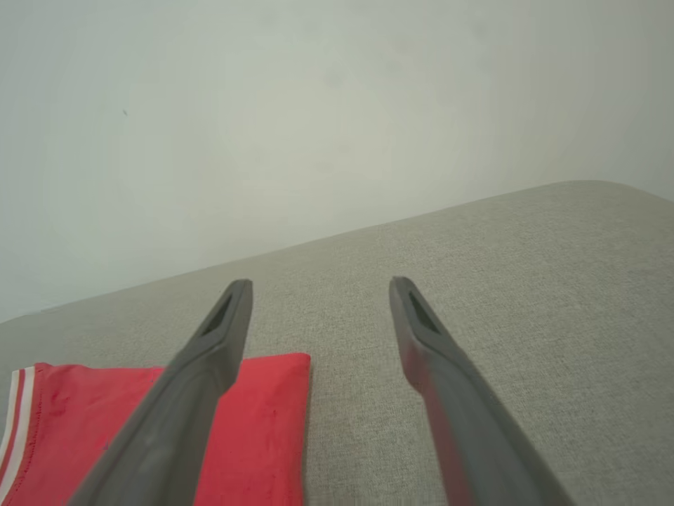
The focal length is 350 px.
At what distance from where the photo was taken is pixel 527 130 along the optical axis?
0.566 meters

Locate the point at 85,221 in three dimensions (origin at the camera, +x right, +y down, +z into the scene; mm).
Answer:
(-477, -61, 644)

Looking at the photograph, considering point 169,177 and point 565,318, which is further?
point 169,177

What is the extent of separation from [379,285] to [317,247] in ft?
0.489

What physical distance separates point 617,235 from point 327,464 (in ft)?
1.031

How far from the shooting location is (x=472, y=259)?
1.060ft

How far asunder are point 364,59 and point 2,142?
0.641m

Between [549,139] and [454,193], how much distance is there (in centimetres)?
16.8

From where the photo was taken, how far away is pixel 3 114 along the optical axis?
0.576 meters

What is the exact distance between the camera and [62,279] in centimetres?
69.3

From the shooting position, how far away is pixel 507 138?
1.877ft

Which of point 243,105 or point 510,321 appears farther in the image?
point 243,105

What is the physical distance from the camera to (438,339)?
8.5 cm

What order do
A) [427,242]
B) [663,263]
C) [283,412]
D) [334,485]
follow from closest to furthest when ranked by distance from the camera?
1. [334,485]
2. [283,412]
3. [663,263]
4. [427,242]

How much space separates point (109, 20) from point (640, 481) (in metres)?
0.766

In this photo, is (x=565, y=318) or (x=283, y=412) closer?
(x=283, y=412)

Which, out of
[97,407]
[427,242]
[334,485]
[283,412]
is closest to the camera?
[334,485]

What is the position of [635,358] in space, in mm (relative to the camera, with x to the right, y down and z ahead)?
(177, 62, 194)

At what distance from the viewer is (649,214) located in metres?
0.330

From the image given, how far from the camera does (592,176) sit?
1.938 feet

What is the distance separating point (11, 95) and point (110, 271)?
1.104ft

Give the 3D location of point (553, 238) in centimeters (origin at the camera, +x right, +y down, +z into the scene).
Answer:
(20.4, -1.4, 32.4)

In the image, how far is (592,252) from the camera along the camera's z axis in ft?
0.950
